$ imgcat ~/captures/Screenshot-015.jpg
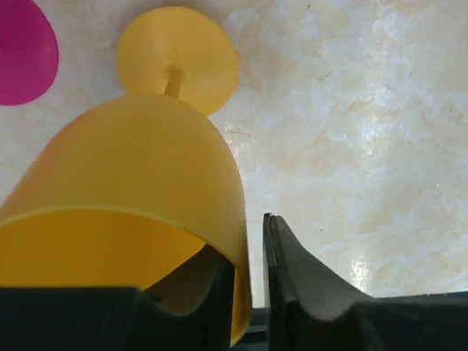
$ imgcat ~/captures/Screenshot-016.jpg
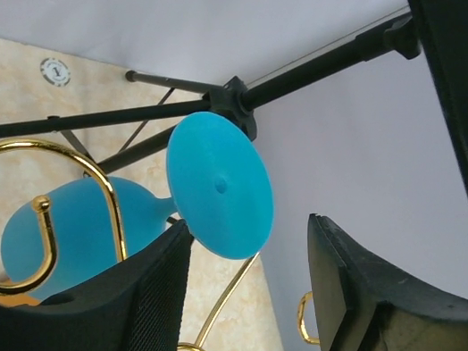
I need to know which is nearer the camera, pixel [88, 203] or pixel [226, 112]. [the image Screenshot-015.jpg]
Pixel [88, 203].
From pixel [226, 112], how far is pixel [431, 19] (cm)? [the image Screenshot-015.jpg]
14.6 centimetres.
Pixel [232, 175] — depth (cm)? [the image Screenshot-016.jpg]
19.6 centimetres.
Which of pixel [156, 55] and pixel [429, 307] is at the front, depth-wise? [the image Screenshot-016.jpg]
Pixel [429, 307].
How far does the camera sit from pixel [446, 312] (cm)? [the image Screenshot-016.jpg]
5.9 centimetres.
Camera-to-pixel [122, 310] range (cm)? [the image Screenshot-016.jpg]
7.0 centimetres.
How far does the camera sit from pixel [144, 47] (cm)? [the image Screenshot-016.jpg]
60.3 centimetres.
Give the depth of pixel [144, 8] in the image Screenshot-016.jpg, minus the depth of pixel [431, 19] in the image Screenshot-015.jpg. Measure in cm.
27.3 centimetres.
